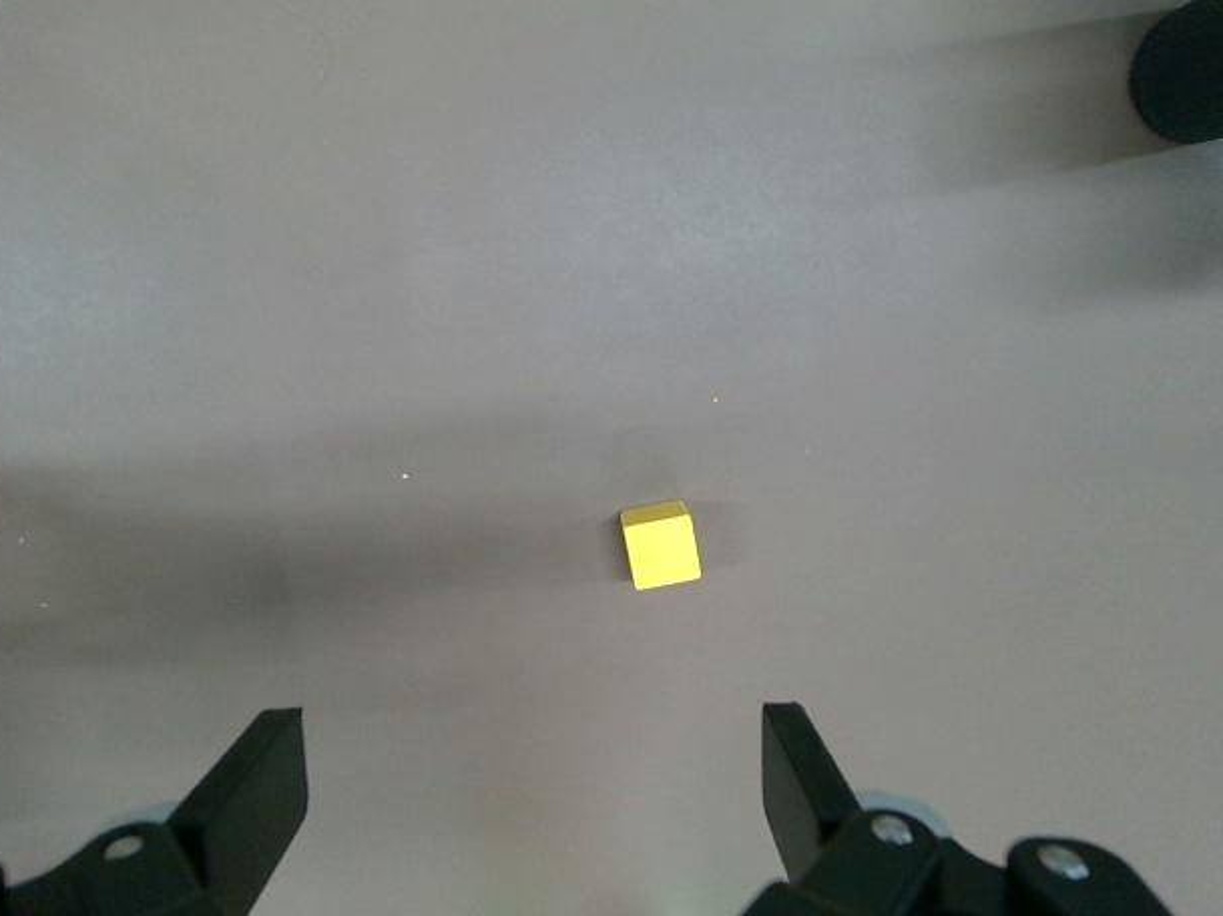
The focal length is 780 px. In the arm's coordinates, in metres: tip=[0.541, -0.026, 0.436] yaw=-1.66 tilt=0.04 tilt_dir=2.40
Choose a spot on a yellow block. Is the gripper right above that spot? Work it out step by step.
Yellow block: at (657, 533)
Where the gripper would land: (579, 430)
Error right in the image ≈ 0.057 m
Error up in the image ≈ -0.069 m
Image right, in the arm's axes = (cos(yaw), sin(yaw)) = (cos(-1.66), sin(-1.66)) = (-0.089, -0.996)
Image up, in the arm's axes = (-sin(yaw), cos(yaw)) = (0.996, -0.089)
Move = error right × image right + error up × image up = 0.057 × (-0.089, -0.996) + (-0.069) × (0.996, -0.089) = (-0.074, -0.051) m
Goal = tip + move = (0.541, -0.026) + (-0.074, -0.051) = (0.467, -0.077) m
Length of the move = √((-0.074)² + (-0.051)²) = 0.090 m
Lined up (within 0.02 m)? 0.090 ≥ 0.02, so no
